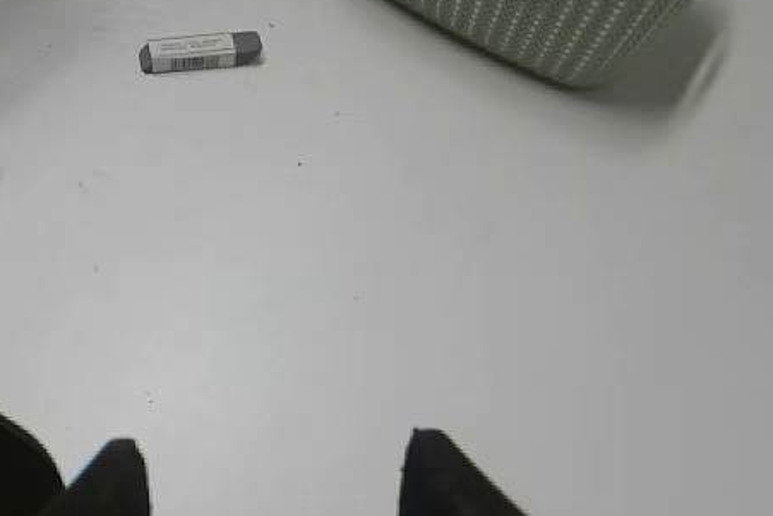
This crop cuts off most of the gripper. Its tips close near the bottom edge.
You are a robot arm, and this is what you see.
| gripper translation to the basket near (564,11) | 149 millimetres right, 42 millimetres up and 346 millimetres forward |
